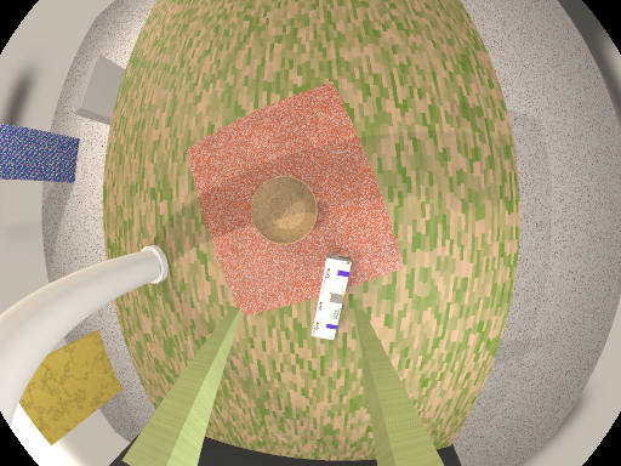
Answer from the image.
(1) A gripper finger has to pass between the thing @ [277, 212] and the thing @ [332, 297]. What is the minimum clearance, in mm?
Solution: approx. 48 mm
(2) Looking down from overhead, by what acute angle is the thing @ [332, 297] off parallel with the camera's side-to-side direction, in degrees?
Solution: approx. 80 degrees
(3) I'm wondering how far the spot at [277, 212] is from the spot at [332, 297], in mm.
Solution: approx. 176 mm
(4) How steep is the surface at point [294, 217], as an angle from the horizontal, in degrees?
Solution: approx. 1 degree
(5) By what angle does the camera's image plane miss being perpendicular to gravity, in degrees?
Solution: approx. 8 degrees
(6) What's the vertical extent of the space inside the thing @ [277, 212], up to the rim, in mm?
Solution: approx. 30 mm
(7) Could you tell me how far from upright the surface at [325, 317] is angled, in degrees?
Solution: approx. 90 degrees
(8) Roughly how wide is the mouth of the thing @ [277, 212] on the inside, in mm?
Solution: approx. 110 mm
